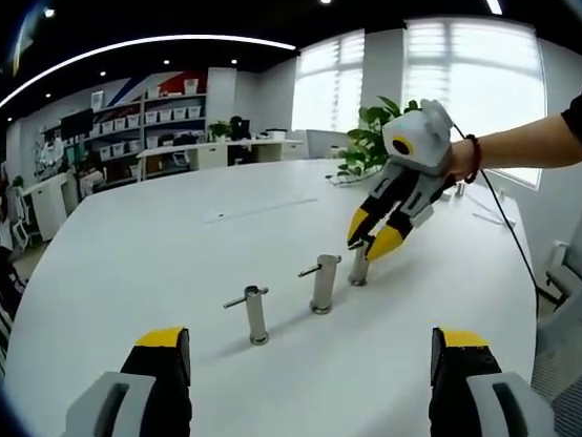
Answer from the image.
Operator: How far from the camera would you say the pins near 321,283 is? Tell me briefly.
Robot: About 8.3 inches from the camera.
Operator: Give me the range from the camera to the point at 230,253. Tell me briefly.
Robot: It's 13.0 inches away.
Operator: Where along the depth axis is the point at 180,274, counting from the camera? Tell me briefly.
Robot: It's 10.8 inches away.
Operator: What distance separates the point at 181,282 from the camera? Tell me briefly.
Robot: About 10.3 inches from the camera.
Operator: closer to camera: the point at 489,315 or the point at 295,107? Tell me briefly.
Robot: The point at 489,315, by the look of it.
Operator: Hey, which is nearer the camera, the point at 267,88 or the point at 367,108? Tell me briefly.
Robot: The point at 367,108 is closer.
